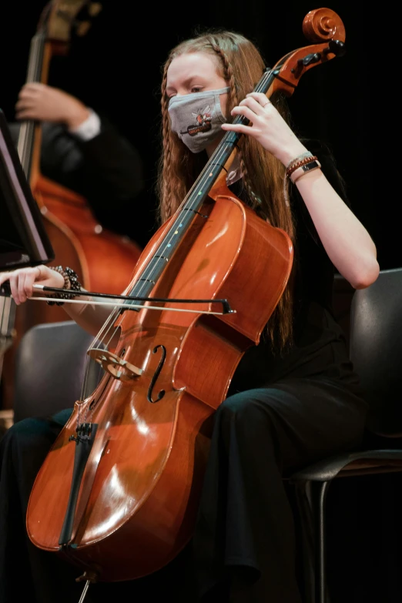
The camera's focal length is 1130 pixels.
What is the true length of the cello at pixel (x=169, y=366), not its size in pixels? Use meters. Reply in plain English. 1.08 m or so.
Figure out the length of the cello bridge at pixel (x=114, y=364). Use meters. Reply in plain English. About 0.10 m.
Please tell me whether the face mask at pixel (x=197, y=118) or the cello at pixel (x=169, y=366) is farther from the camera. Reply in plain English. The face mask is further away.
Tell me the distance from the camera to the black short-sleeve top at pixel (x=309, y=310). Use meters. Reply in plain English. 2.25 m or so.
